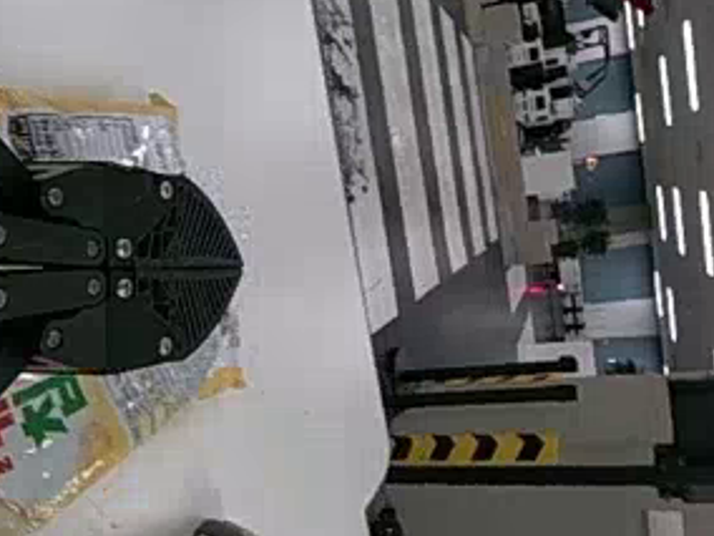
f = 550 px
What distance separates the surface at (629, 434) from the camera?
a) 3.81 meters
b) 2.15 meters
b)
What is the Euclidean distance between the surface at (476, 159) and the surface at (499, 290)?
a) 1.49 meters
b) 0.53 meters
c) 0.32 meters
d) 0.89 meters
a)
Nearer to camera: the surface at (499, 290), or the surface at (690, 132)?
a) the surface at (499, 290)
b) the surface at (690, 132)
a)
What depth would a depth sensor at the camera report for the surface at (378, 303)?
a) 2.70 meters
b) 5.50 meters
a)
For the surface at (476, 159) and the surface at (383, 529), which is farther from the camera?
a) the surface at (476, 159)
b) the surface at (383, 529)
a)
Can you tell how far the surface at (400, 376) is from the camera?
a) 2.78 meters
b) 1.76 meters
a)
